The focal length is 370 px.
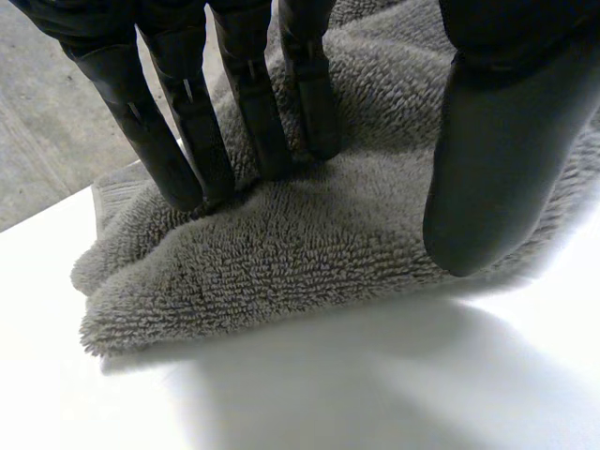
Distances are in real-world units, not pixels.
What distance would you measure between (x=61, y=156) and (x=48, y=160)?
0.062 ft

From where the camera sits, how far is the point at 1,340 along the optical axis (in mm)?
242

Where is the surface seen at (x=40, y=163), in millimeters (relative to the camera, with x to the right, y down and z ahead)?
(-389, -97, 545)

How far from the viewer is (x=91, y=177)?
0.591 meters

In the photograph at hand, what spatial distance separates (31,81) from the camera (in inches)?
20.55

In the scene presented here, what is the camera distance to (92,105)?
1.888ft

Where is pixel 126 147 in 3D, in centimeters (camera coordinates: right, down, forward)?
(-29.5, -13.6, 61.7)

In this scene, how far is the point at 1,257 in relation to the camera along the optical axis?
1.342 ft

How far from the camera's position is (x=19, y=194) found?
53.4 cm

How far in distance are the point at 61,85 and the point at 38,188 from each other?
0.519 ft

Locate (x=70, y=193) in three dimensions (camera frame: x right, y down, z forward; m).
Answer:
(-0.362, -0.054, 0.575)

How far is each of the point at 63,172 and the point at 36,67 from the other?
15.2 cm

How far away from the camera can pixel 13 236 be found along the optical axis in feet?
1.539

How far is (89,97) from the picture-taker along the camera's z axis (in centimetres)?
57.2

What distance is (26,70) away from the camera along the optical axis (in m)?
0.517
